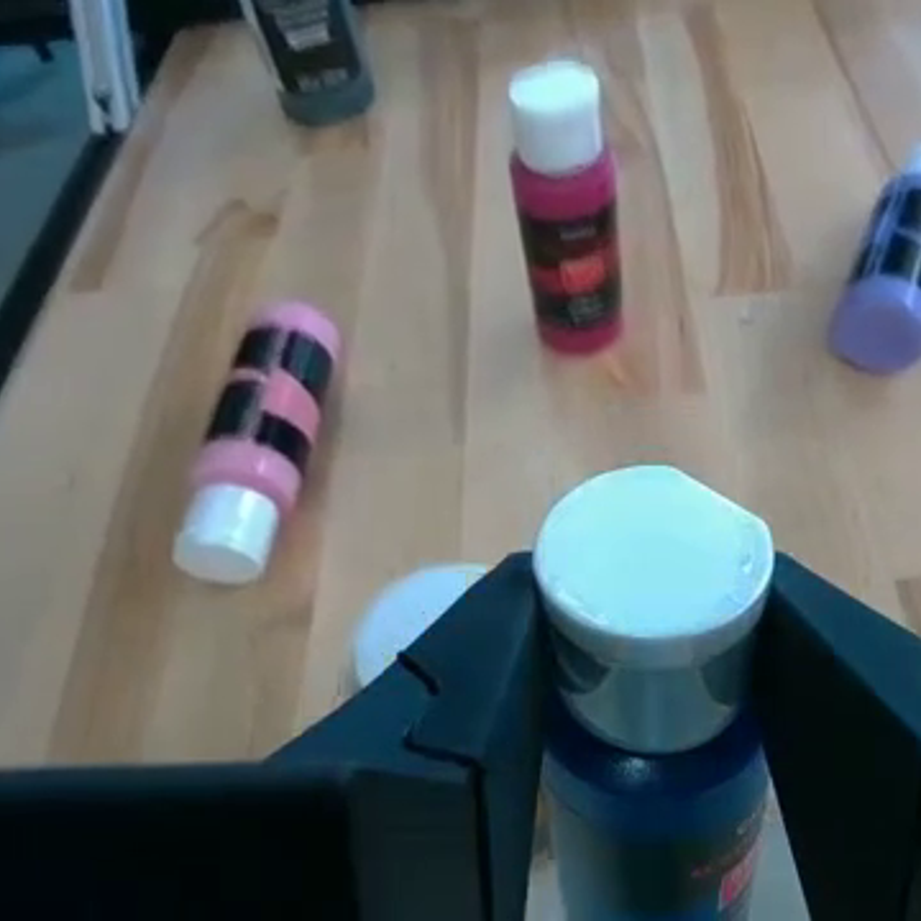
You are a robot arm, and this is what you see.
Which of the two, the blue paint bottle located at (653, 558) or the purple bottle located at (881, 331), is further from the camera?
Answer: The purple bottle.
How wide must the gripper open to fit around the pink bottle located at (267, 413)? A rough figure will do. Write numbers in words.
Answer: Thirty-one millimetres.
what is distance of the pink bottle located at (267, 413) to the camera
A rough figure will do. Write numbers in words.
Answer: Two hundred sixty-eight millimetres.
